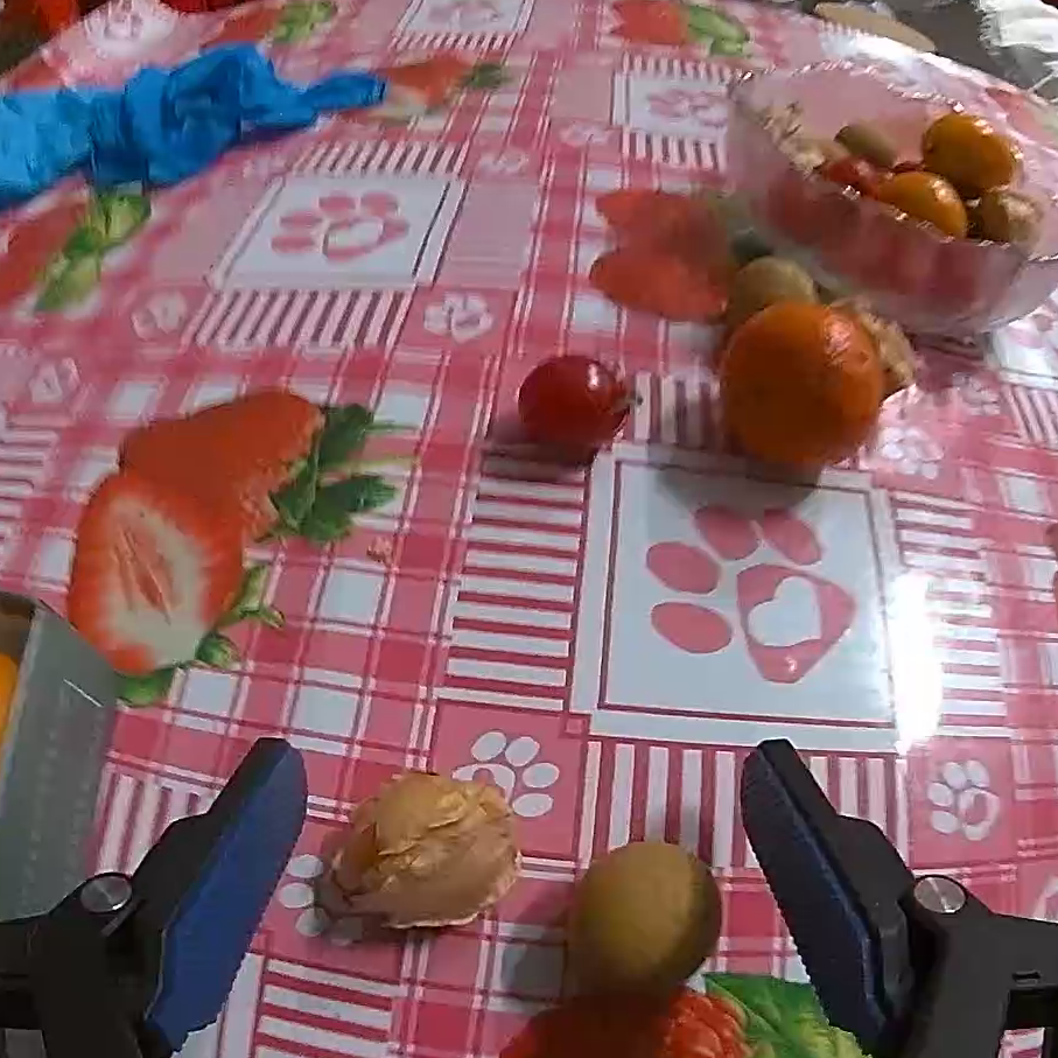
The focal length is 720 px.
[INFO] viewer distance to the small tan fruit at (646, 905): 4in
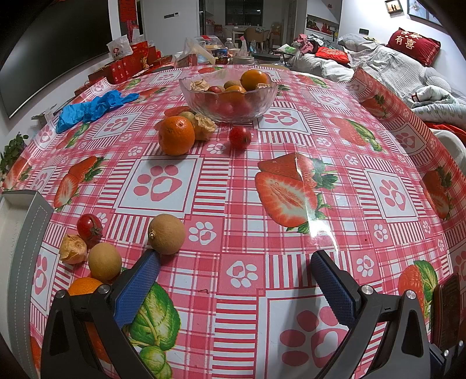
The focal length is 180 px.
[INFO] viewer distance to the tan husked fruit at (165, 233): 4in
